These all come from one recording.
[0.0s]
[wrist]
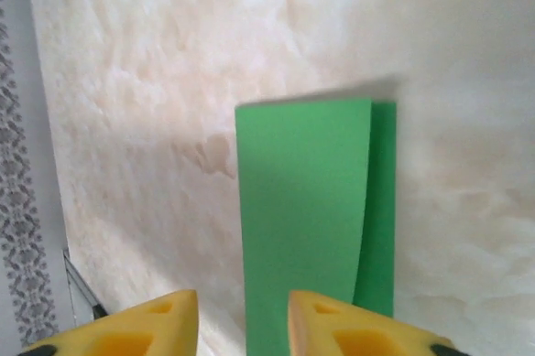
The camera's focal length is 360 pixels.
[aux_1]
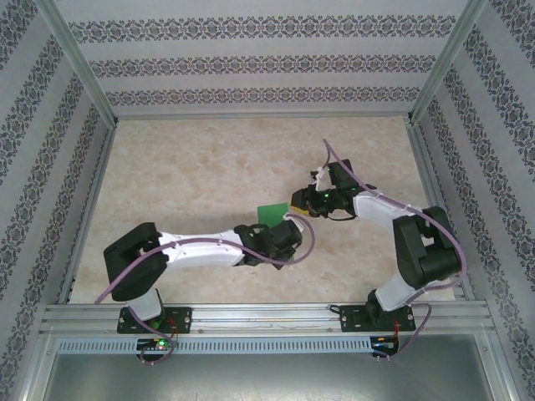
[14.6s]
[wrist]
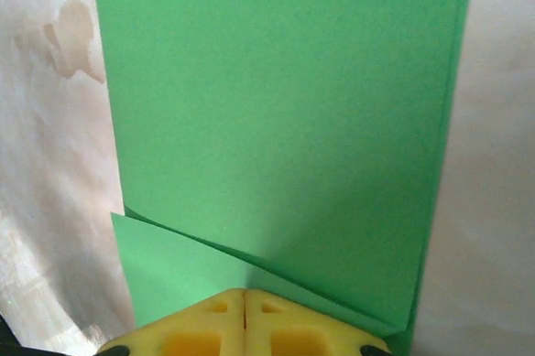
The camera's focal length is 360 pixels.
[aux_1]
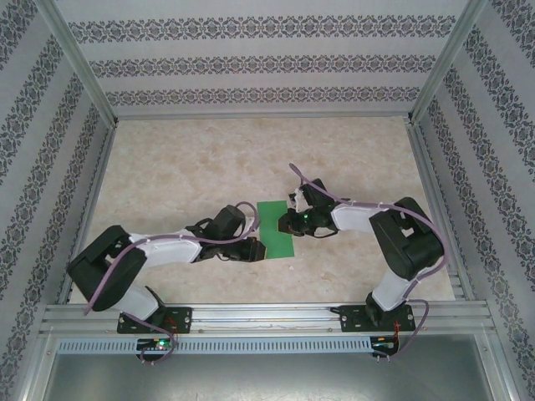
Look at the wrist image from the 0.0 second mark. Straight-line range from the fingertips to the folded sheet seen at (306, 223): 3.6 inches.
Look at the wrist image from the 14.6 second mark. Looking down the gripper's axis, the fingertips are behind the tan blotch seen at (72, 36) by 2.7 inches.
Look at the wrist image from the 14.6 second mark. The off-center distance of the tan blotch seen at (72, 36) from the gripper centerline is 2.4 inches left.
